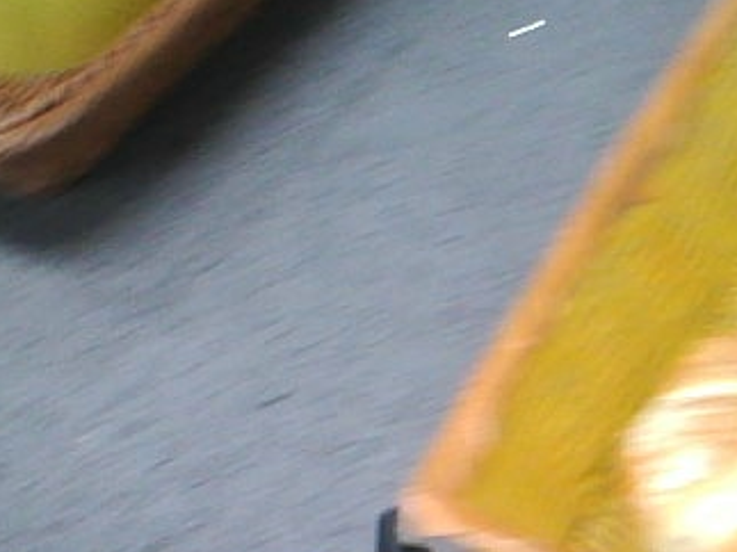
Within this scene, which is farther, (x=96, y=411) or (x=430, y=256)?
(x=430, y=256)

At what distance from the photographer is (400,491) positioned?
1.196ft

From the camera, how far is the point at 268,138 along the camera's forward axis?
48.3 centimetres

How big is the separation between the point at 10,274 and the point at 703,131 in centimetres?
26.5

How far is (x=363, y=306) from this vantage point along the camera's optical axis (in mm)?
418

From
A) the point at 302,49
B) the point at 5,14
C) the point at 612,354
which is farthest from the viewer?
the point at 302,49

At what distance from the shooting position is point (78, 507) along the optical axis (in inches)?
14.45

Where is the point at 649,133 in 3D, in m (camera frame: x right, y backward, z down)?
(0.094, -0.383, -0.048)

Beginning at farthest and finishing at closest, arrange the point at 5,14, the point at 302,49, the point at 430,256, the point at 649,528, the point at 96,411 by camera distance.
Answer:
the point at 302,49
the point at 5,14
the point at 430,256
the point at 96,411
the point at 649,528

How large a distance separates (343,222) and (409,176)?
3.6 cm

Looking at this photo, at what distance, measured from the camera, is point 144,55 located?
0.424 m

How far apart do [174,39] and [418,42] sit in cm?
12.6

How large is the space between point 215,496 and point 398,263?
11.8 centimetres

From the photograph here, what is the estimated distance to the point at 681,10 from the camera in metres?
0.523

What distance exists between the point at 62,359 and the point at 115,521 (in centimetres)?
7.4

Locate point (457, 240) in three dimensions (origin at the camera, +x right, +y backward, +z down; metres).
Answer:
(0.034, -0.437, -0.014)

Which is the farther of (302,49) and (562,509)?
(302,49)

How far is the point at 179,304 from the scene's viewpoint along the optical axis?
424 millimetres

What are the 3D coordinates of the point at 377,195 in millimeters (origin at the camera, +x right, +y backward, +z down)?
(4, -457, -33)

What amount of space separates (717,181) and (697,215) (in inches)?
0.79

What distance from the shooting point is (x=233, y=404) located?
391 mm

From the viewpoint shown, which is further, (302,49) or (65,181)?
(302,49)

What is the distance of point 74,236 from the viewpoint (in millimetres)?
450
